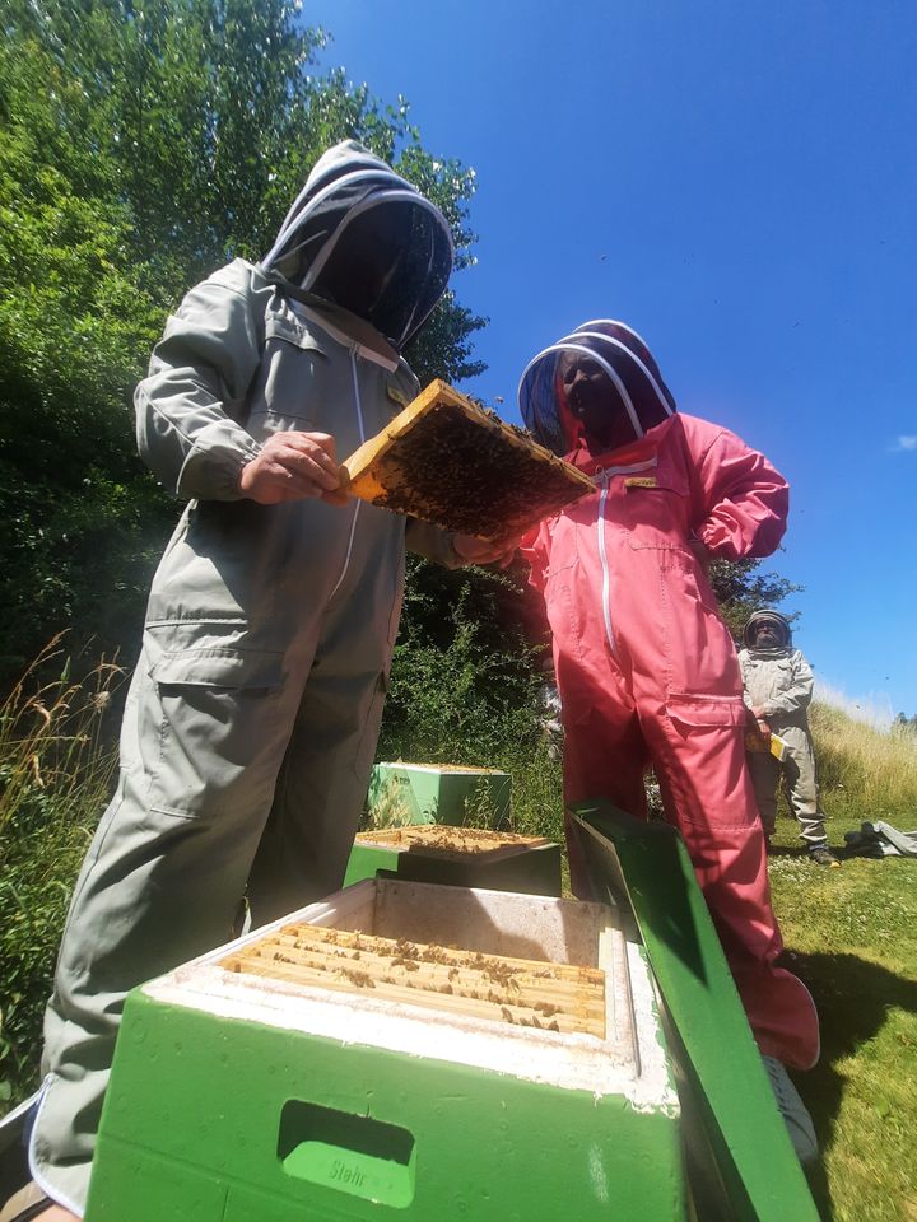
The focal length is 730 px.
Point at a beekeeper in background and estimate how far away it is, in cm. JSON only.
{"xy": [660, 638], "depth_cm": 133.2}
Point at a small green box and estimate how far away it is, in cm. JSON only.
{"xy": [459, 857], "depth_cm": 163.3}
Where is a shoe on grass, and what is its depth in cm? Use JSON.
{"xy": [792, 1110], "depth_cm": 123.7}
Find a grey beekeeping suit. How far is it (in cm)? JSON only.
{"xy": [252, 623], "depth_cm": 107.8}
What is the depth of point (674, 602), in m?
1.351
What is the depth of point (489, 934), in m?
1.162
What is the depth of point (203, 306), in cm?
121.0
